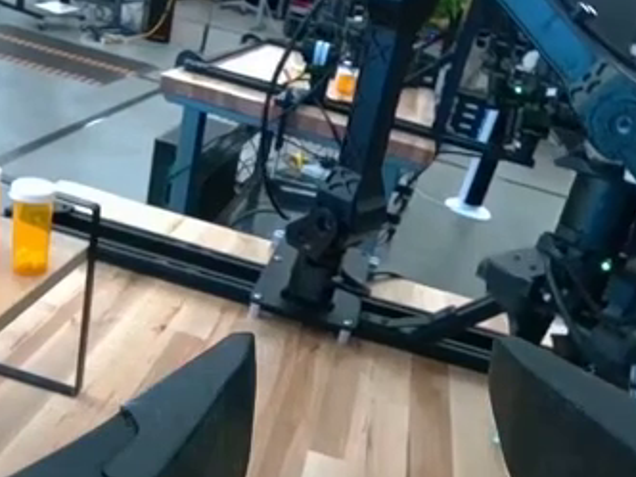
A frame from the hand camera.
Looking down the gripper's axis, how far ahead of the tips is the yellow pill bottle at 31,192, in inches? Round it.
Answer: 11 in.
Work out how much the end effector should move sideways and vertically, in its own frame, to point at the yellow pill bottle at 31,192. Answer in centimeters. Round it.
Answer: Left by 20 cm and down by 4 cm.
